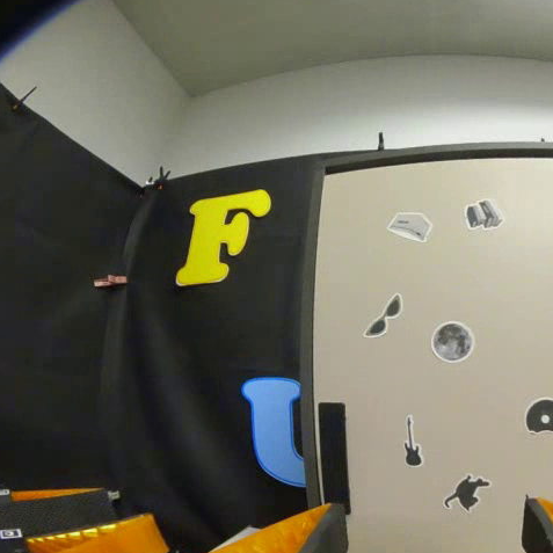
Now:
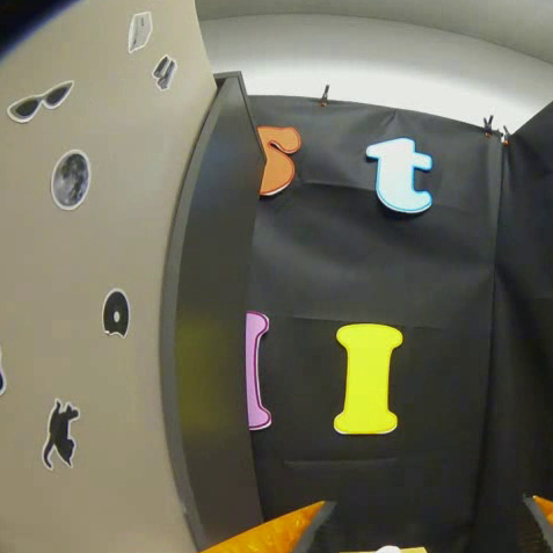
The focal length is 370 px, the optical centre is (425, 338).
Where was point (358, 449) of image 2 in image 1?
out of view
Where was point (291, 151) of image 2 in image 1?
hidden
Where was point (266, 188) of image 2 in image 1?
hidden
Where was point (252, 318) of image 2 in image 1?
hidden
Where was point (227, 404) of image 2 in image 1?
hidden
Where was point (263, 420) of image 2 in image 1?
hidden
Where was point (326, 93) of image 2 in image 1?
hidden
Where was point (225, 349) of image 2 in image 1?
hidden
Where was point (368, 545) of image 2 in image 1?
out of view
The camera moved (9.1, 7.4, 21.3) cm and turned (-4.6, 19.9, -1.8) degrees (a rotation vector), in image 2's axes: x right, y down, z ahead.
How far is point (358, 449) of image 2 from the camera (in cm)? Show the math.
Same point in image 1: out of view, so can't triangulate
Estimated depth: about 89.1 cm
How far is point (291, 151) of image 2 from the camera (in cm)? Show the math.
Same point in image 1: hidden, so can't triangulate
Estimated depth: about 77.8 cm
